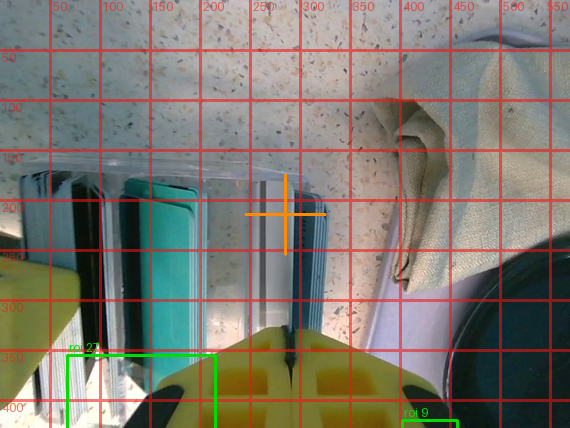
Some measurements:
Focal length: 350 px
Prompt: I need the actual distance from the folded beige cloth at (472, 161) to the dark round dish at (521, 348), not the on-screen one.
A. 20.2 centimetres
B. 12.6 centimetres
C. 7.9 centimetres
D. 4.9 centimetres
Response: B

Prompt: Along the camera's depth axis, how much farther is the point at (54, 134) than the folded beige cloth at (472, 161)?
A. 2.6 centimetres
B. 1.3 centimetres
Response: A

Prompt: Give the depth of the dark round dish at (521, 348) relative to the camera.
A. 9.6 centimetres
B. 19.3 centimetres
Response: B

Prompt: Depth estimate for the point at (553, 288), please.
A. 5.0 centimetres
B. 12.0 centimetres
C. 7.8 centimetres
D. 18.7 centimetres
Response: D

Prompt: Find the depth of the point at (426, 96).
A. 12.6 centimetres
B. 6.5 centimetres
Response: A

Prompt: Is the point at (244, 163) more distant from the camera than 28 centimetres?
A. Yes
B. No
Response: B

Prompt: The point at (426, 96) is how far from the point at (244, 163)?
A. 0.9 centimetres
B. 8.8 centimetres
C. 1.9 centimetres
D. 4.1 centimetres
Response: B

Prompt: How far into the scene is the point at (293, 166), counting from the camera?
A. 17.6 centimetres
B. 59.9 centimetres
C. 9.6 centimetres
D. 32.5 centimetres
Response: A

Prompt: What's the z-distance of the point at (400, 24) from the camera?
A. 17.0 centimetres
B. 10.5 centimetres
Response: A

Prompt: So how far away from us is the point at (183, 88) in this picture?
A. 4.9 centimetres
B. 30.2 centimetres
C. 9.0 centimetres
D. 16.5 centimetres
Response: D

